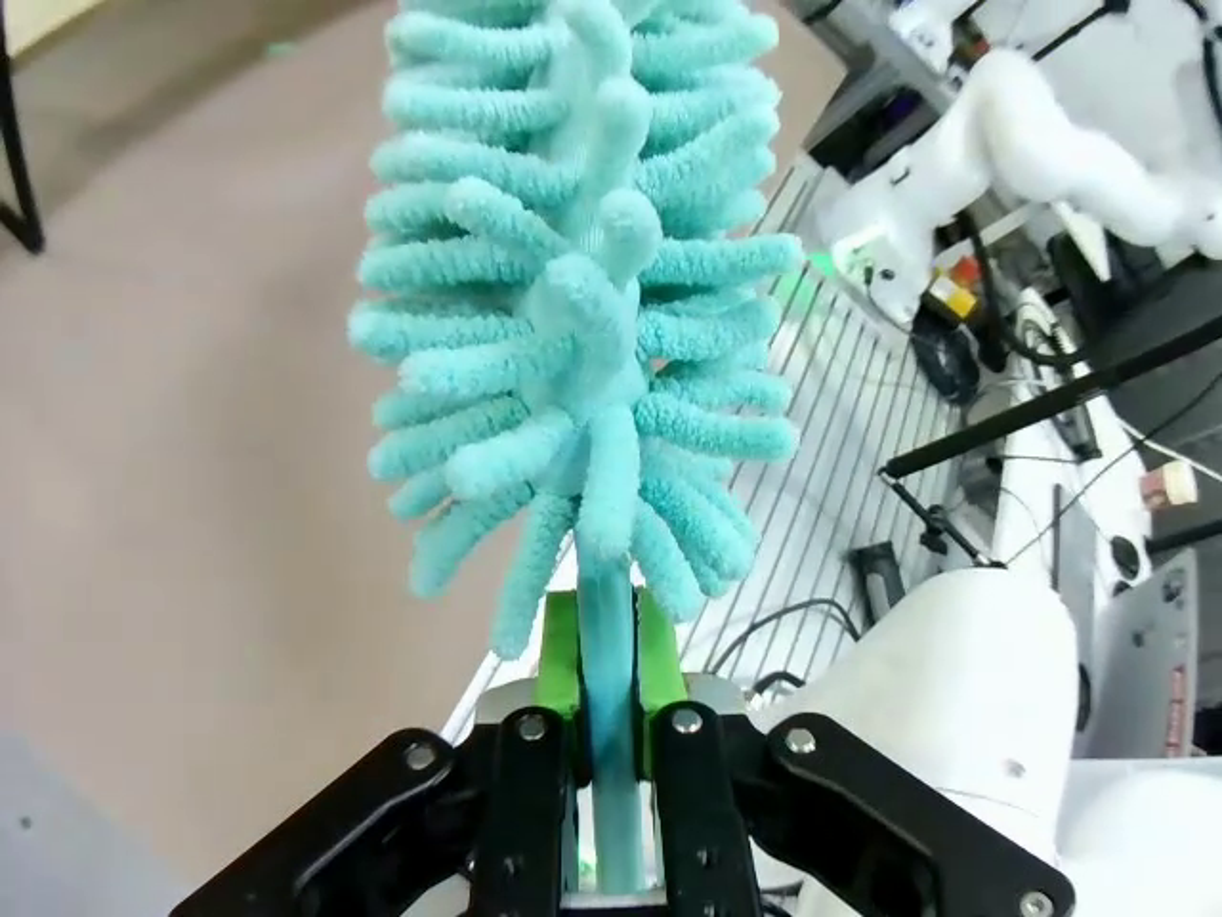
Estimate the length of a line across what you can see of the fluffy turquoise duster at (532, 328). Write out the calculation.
Real size ≈ 7.0 cm
Endpoints: (350, 328), (774, 328)
Size in pixels = 774 - 350 = 424 px
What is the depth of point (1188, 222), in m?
0.665
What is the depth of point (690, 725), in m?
0.105
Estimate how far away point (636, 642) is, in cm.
12.4
